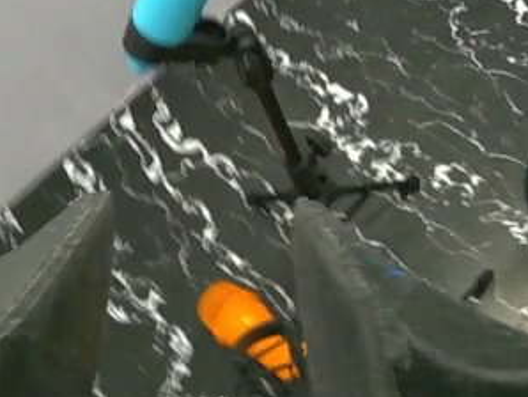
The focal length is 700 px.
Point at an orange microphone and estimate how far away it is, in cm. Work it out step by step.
Position in the image: (236, 316)
Endpoints: (208, 288), (298, 378)
Apparent size = √((298 − 208)² + (378 − 288)²) = 127 px
True size ≈ 11.1 cm
Depth = focal length × true size / apparent size = 700 × 11.1 / 127 = 61.2 cm
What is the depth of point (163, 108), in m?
0.776
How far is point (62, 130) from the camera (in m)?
0.773
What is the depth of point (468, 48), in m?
0.686
